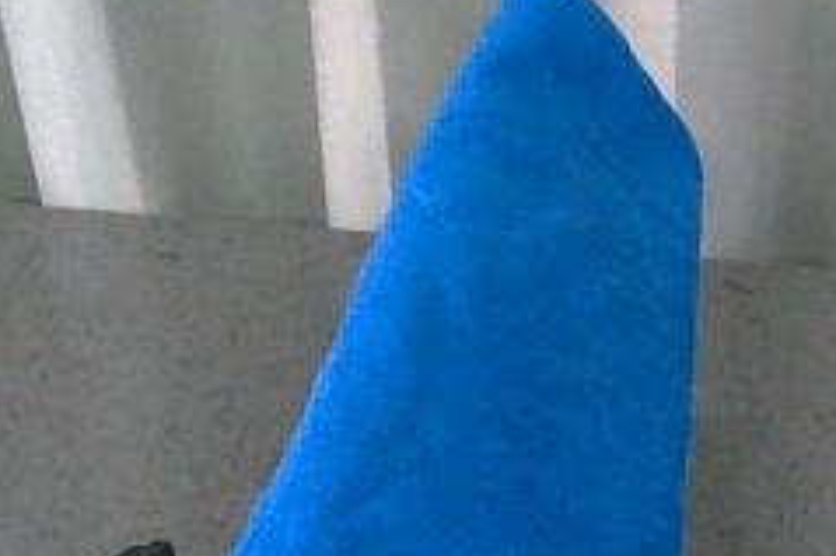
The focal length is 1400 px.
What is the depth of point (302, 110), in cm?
71.5
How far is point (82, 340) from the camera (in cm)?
63.0
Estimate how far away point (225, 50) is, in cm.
71.2
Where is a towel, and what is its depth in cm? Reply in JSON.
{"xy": [470, 505], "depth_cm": 31.2}
